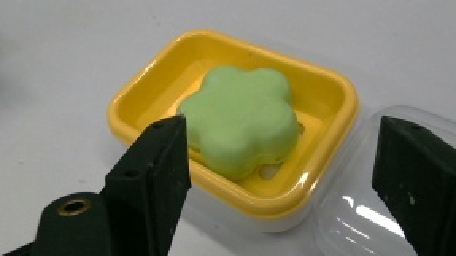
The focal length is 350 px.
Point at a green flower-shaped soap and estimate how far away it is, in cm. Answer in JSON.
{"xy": [239, 120], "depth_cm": 17.1}
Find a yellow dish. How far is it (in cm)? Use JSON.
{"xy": [154, 81], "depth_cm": 22.3}
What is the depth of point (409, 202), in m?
0.08
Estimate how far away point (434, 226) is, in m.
0.07
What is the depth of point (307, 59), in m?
0.25
